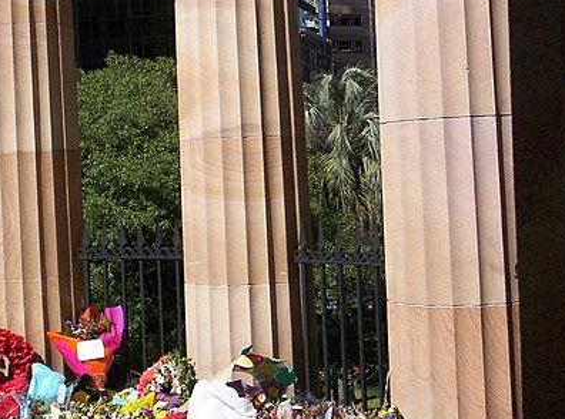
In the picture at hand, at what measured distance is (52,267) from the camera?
16.9m

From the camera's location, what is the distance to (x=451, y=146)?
430 inches

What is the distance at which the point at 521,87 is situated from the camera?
2.78 meters

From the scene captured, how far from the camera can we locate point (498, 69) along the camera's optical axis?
1083 cm

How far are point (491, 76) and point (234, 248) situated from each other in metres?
4.51

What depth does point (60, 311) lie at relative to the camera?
55.6 ft

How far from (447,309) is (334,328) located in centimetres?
1595

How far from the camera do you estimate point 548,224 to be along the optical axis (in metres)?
2.69

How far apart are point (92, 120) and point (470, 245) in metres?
26.2

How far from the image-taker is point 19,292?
55.0 feet

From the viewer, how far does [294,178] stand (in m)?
14.3

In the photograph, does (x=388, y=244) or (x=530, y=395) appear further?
(x=388, y=244)

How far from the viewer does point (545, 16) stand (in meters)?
2.67

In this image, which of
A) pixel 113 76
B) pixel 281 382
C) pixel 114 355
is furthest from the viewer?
pixel 113 76

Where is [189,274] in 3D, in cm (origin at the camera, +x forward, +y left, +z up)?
(1449, 123, -85)

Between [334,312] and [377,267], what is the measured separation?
16.0 metres

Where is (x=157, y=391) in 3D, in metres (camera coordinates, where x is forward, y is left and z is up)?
(14.52, 1.64, -2.37)

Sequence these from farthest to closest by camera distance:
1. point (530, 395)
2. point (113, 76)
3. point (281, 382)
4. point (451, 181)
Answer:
point (113, 76) > point (281, 382) > point (451, 181) > point (530, 395)

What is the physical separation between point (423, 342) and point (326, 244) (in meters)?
3.39

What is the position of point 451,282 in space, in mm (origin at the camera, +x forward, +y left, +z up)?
(11040, -1676, -723)

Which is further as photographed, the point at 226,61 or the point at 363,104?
the point at 363,104

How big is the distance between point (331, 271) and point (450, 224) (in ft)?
73.2

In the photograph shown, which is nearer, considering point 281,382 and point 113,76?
point 281,382
